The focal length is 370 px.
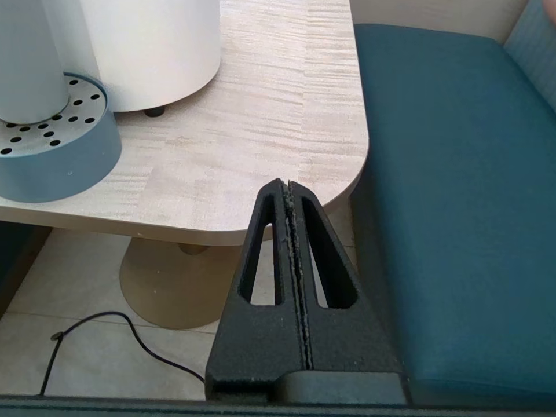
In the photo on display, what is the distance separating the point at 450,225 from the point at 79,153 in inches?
25.93

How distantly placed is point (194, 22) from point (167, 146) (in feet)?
0.384

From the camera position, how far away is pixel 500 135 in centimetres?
92.5

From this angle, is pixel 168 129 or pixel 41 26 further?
pixel 168 129

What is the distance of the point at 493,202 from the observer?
0.776 meters

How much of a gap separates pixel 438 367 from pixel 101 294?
850 millimetres

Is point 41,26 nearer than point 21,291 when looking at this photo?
Yes

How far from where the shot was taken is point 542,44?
3.697 feet

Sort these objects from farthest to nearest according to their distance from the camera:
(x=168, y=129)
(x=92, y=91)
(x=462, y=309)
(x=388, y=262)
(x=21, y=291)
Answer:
1. (x=21, y=291)
2. (x=388, y=262)
3. (x=462, y=309)
4. (x=168, y=129)
5. (x=92, y=91)

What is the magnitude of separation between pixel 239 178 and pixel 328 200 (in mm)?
80

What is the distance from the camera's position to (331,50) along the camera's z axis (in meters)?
0.507

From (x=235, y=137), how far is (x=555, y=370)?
57.8 centimetres

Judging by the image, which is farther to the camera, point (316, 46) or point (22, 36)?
point (316, 46)

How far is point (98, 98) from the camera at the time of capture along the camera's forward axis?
1.040 feet

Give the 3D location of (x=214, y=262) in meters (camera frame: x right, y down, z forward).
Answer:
(-0.188, 0.159, 1.090)

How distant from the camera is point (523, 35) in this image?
1204mm

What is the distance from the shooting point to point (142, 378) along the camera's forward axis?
2.878 feet

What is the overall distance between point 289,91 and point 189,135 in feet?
0.447

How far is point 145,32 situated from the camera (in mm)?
313

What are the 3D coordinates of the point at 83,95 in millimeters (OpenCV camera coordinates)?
(-170, -99, 315)

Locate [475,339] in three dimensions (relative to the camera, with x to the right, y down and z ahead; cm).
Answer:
(29.8, 19.9, 58.6)

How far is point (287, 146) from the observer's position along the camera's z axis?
36.7 centimetres

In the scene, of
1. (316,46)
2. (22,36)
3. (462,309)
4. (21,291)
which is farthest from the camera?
(21,291)
